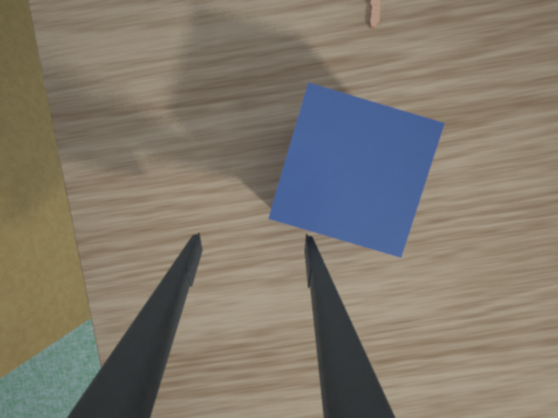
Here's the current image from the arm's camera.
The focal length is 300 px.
**I'm wondering how far the block at pixel (x=355, y=170) is from the point at (x=195, y=70).
Options: 0.110 m | 0.314 m | 0.156 m | 0.221 m**
0.110 m

**Not the pixel distance, the real one: how far is the point at (x=210, y=133) from the point at (x=90, y=147)?
Options: 0.687 m | 0.147 m | 0.318 m | 0.068 m**
0.068 m

**At what distance from the camera does the block at pixel (x=355, y=170) appear?
Options: 0.116 m | 0.166 m | 0.236 m | 0.336 m**
0.116 m

**How far away from the viewer does the point at (x=23, y=318) sit?
Options: 0.531 m | 0.135 m | 0.267 m**
0.531 m

**Tell me how far into the scene the point at (x=488, y=46) sits, measured from the camera.
Options: 0.165 m | 0.076 m**
0.165 m

**The point at (x=195, y=70) — depth?
Options: 0.167 m | 0.344 m | 0.040 m | 0.081 m**
0.167 m

**Checking: how far is the point at (x=23, y=318) from the point at (x=290, y=282)?
Options: 0.407 m | 0.596 m**
0.596 m

**What's the depth to the point at (x=210, y=133)?
Options: 0.085 m | 0.042 m | 0.169 m | 0.021 m**
0.169 m

